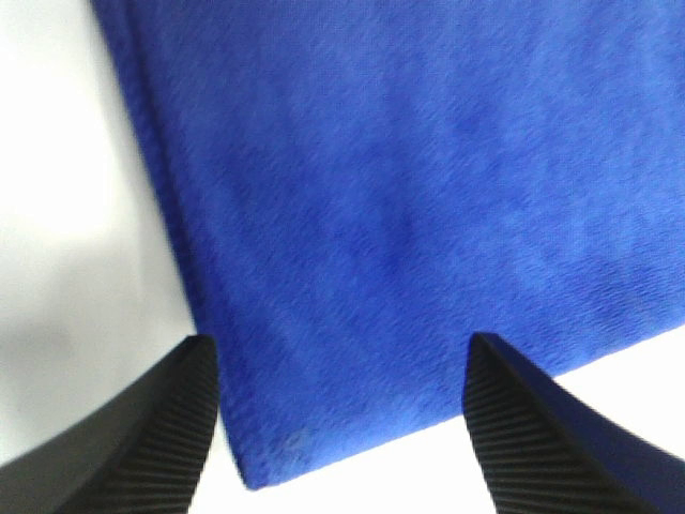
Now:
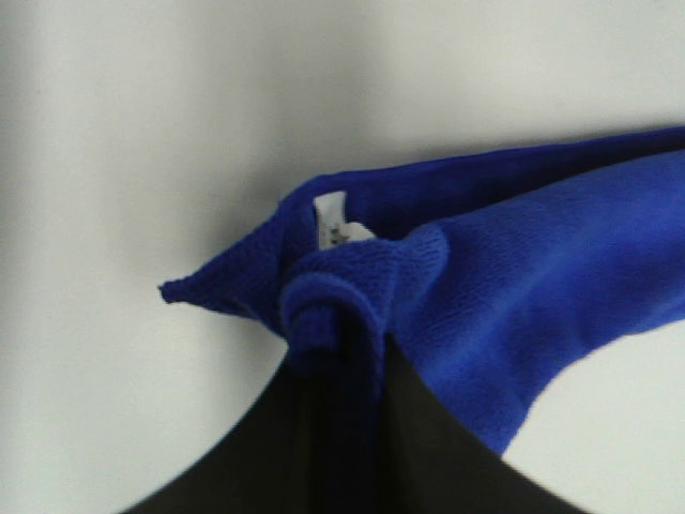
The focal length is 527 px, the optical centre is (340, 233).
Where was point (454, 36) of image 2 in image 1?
out of view
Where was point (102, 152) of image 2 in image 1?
out of view
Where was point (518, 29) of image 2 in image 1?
out of view
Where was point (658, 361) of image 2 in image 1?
[680, 334]
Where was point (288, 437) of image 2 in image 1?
on the gripper
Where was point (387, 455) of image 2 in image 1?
on the gripper
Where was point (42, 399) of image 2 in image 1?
out of view
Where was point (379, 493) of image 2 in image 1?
on the gripper
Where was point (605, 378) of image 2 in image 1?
[620, 366]
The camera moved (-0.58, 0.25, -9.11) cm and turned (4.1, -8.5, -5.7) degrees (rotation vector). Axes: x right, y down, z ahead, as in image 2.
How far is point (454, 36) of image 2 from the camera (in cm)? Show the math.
Same point in image 1: out of view, so can't triangulate
Depth ≈ 23.6 cm
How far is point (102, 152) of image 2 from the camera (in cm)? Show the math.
Same point in image 1: out of view, so can't triangulate
Depth ≈ 21.8 cm
